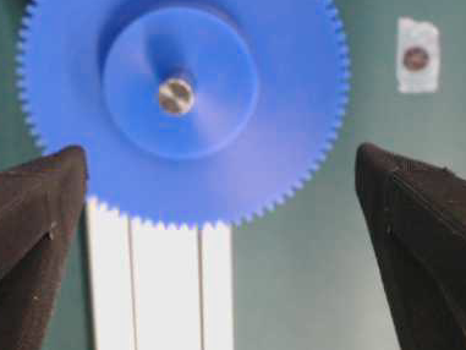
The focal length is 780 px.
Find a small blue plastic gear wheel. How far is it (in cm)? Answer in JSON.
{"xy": [187, 0], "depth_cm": 28.5}
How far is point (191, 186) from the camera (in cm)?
30.5
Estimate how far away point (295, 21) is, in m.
0.287
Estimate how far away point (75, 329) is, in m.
0.382
